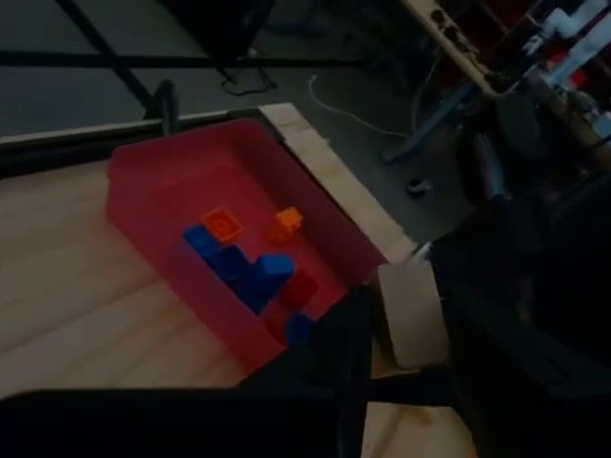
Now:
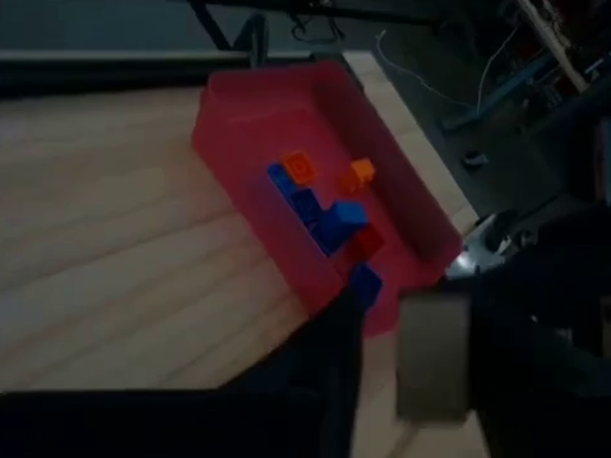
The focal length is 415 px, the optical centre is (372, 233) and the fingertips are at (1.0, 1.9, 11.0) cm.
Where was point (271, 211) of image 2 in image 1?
[192, 274]
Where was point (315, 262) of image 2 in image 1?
[244, 320]
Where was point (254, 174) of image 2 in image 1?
[171, 239]
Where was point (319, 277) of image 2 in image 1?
[251, 334]
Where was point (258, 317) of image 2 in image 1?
[191, 382]
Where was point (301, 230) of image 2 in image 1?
[224, 290]
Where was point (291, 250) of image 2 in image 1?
[218, 311]
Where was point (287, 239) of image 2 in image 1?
[212, 300]
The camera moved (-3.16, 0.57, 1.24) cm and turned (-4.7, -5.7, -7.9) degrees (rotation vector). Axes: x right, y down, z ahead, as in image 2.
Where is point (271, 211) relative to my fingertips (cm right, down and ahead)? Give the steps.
Match in image 1: (192, 274)
Lens distortion: small
Corrected for the turn = (192, 274) rotated by (4.7, 5.7, 7.9) degrees = (238, 218)
Shift in x = 238 - 271 = -33 px
Pixels from centre = 238 - 372 = -134 px
Depth = (focal length * move right - pixels from centre * move ahead) / shift = (415 * (-3.16) - (-134) * 1.24) / (-33) = (-1311.4 - (-166.16)) / (-33) = -1145.24 / (-33) = 34.7 cm
Right of the camera = (x - centre x) * depth / focal length = (271 - 372) * 34.7 / 415 = -8.4 cm
Down from the camera = (y - centre y) * depth / focal length = (211 - 233) * 34.7 / 415 = -1.8 cm
Offset = (right, down, depth) - fingertips = (-8.4, -1.8, 34.7) - (1.0, 1.9, 11.0) = (-9.4, -3.7, 23.7) cm
Between the fingers? no
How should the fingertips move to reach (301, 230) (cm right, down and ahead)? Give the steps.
Match in image 1: (224, 290)
Lens distortion: small
Corrected for the turn = (224, 290) rotated by (4.7, 5.7, 7.9) degrees = (266, 237)
Shift in x = 266 - 301 = -35 px
Pixels from centre = 266 - 372 = -106 px
Depth = (focal length * move right - pixels from centre * move ahead) / shift = (415 * (-3.16) - (-106) * 1.24) / (-35) = (-1311.4 - (-131.44)) / (-35) = -1179.96 / (-35) = 33.7 cm
Right of the camera = (x - centre x) * depth / focal length = (301 - 372) * 33.7 / 415 = -5.8 cm
Down from the camera = (y - centre y) * depth / focal length = (230 - 233) * 33.7 / 415 = -0.2 cm
Offset = (right, down, depth) - fingertips = (-5.8, -0.2, 33.7) - (1.0, 1.9, 11.0) = (-6.8, -2.1, 22.7) cm
Between the fingers? no
